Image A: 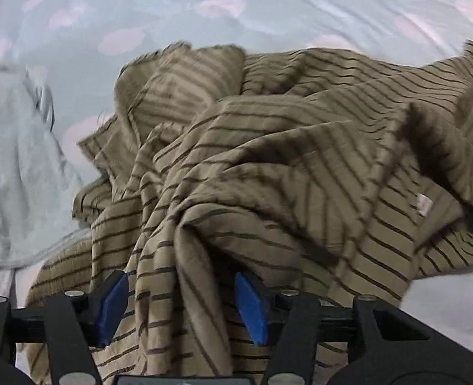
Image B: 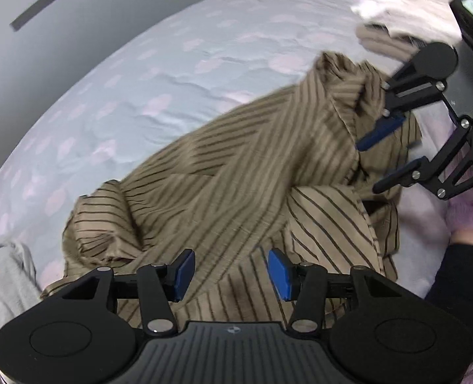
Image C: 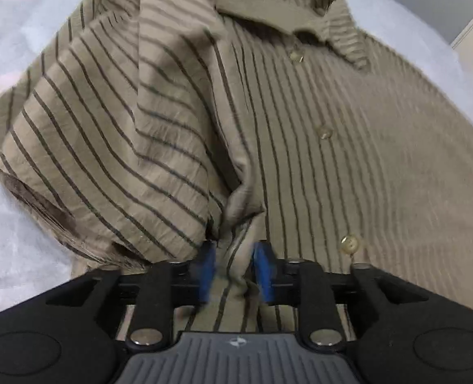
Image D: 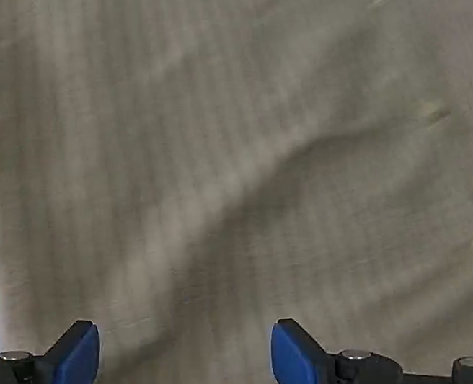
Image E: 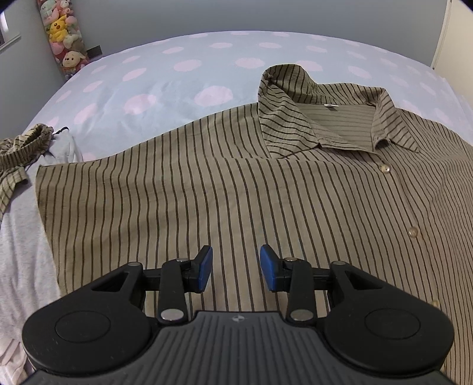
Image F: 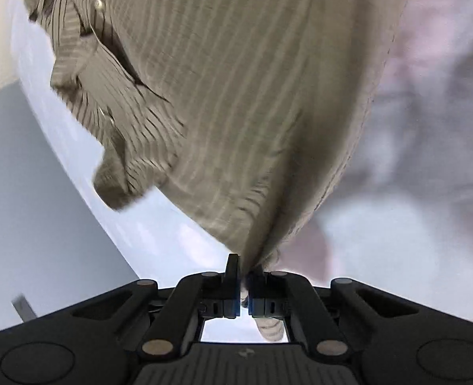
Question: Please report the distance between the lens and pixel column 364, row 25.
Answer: Around 3.6 in.

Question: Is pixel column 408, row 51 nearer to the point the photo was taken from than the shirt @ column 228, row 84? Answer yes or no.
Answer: Yes

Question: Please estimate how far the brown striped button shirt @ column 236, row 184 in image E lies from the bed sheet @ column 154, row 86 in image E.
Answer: Somewhere around 11.9 in.

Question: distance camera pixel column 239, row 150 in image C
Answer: 5.8 in, roughly.

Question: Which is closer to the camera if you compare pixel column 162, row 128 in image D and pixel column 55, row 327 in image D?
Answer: That's pixel column 55, row 327 in image D.

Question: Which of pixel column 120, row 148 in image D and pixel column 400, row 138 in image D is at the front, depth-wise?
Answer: Pixel column 120, row 148 in image D is the nearer one.

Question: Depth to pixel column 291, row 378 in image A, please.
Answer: Pixel column 291, row 378 in image A sits about 2.3 in away.

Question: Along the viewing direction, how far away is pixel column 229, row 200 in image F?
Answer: The camera is 8.8 in from pixel column 229, row 200 in image F.

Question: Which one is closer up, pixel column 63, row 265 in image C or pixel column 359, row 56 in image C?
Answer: I'd say pixel column 63, row 265 in image C.

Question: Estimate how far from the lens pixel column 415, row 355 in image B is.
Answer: The depth is 1.4 in.

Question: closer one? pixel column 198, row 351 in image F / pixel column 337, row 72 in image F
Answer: Pixel column 198, row 351 in image F is the nearer one.

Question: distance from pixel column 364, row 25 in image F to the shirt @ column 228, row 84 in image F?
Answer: 3.3 in

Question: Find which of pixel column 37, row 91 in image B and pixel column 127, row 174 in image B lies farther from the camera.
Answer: That's pixel column 37, row 91 in image B.

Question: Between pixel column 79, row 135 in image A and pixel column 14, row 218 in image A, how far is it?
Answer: About 3.8 in.

